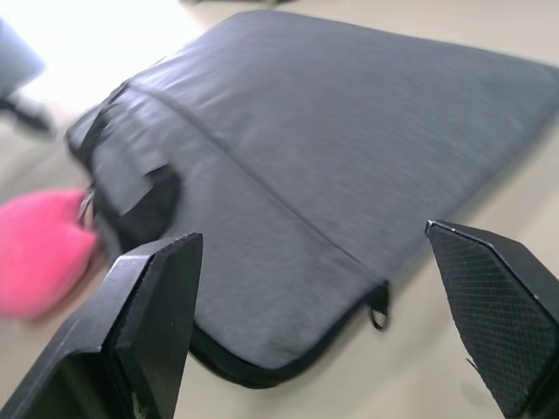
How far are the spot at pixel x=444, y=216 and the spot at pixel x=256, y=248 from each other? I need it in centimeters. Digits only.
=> 9.8
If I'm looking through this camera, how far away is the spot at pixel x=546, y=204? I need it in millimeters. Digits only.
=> 177
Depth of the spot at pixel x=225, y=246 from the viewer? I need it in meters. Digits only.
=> 0.194
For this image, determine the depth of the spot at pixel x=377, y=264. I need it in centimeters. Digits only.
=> 16.3
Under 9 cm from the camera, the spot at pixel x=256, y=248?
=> no
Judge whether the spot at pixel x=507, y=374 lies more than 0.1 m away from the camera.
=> no
